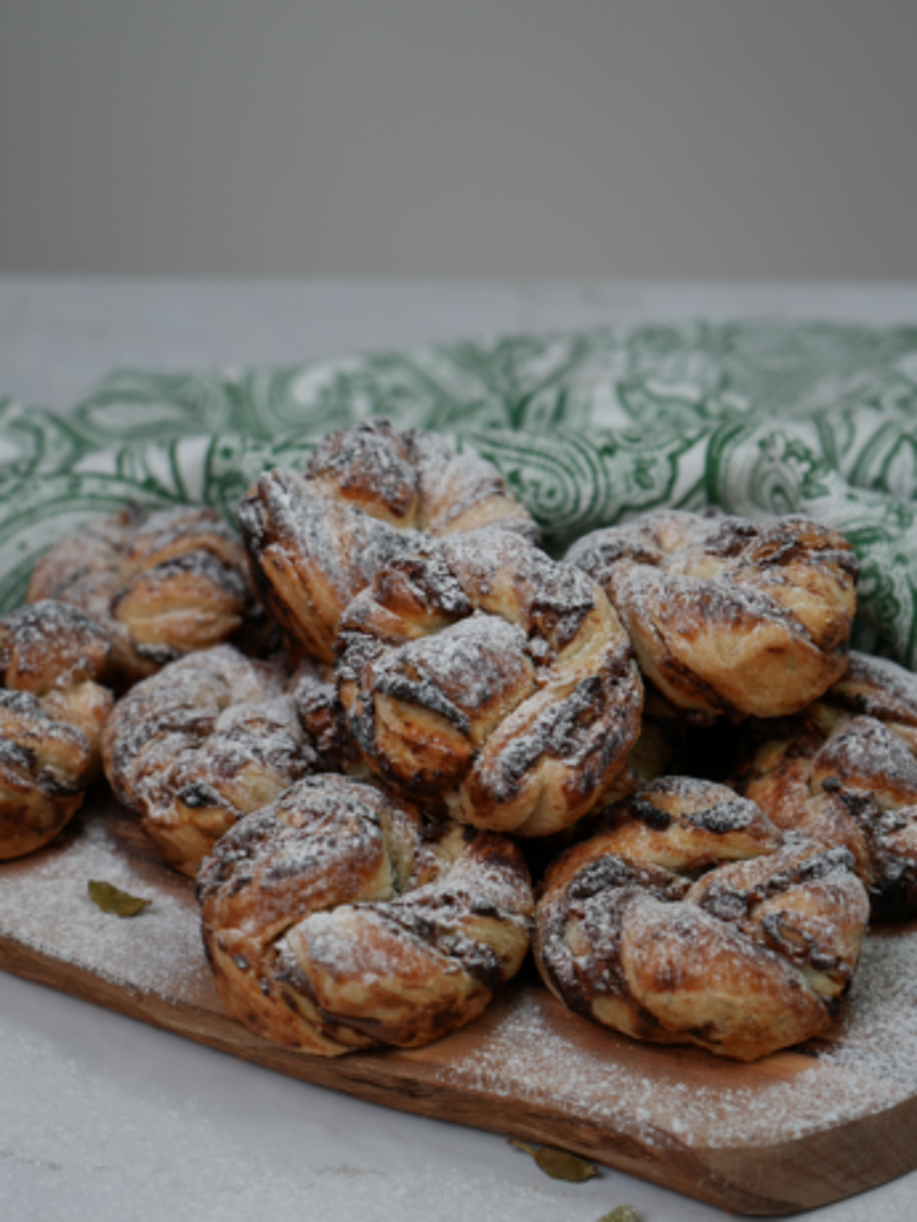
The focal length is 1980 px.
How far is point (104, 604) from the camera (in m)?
0.70
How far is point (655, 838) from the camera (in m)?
0.56
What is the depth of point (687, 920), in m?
0.53
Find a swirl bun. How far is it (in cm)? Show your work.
Pixel: (703, 928)
Endpoints: (540, 901), (859, 947)
Apparent size = √((859 - 540)² + (947 - 901)²) = 322 px
Real size ≈ 8.8 cm
Depth = focal length · real size / apparent size = 1980 · 8.8 / 322 = 54.1 cm
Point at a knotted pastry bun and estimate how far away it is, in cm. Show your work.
Pixel: (360, 920)
Endpoints: (203, 915), (527, 925)
Apparent size = √((527 - 203)² + (925 - 915)²) = 324 px
Real size ≈ 8.8 cm
Depth = focal length · real size / apparent size = 1980 · 8.8 / 324 = 53.8 cm
